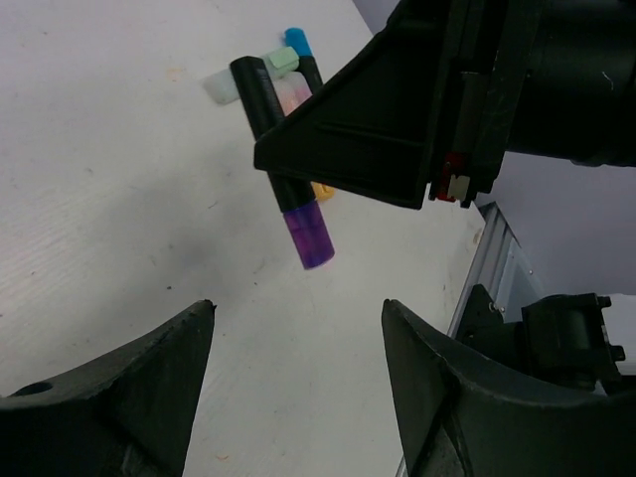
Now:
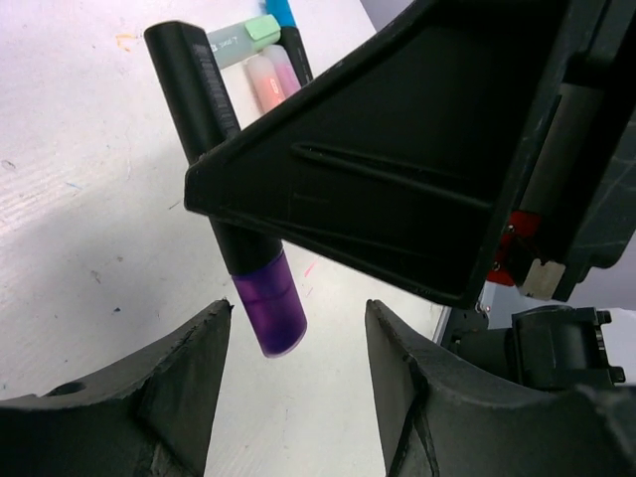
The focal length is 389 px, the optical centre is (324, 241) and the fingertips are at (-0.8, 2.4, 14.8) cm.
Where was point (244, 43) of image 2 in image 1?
[269, 71]
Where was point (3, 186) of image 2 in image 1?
[85, 187]
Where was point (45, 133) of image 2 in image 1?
[114, 147]
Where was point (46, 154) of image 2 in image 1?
[116, 163]
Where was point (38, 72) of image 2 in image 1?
[110, 100]
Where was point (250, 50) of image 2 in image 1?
[274, 76]
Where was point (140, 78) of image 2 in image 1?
[184, 101]
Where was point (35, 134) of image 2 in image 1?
[107, 148]
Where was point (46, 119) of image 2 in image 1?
[115, 136]
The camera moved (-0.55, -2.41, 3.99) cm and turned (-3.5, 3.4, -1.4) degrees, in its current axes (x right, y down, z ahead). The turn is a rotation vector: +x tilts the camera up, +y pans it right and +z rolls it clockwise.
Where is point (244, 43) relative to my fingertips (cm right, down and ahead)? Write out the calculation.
Match in image 1: (269, 71)
Lens distortion: small
Without the rotation = (269, 71) rotated by (3.5, -3.4, 1.4) degrees = (248, 38)
Disparity in y = 38 - 43 = -5 px, too small to triangulate
Estimated depth ≈ 29.7 cm
Right of the camera ≈ -6.1 cm
Down from the camera ≈ -15.3 cm
Offset = (right, down, depth) - fingertips = (-6.1, -15.3, 29.7) - (-0.8, 2.4, 14.8) = (-5.3, -17.7, 14.9) cm
If I closed now, would that point be between the fingertips? no
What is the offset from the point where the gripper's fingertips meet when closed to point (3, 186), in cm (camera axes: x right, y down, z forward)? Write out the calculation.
Match in image 1: (85, 187)
Lens distortion: small
Without the rotation = (85, 187) rotated by (3.5, -3.4, 1.4) degrees = (51, 153)
Disparity in x = 51 - 3 = 48 px
Pixels from centre = 51 - 324 = -273 px
Depth = (focal length × move right - pixels from centre × move ahead) / disparity = (389 × (-0.55) - (-273) × 3.99) / 48 = (-213.95 - (-1089.27)) / 48 = 875.32 / 48 = 18.2 cm
Right of the camera ≈ -15.3 cm
Down from the camera ≈ -2.6 cm
Offset = (right, down, depth) - fingertips = (-15.3, -2.6, 18.2) - (-0.8, 2.4, 14.8) = (-14.5, -5.0, 3.4) cm
If I closed now, would that point be between the fingertips? no
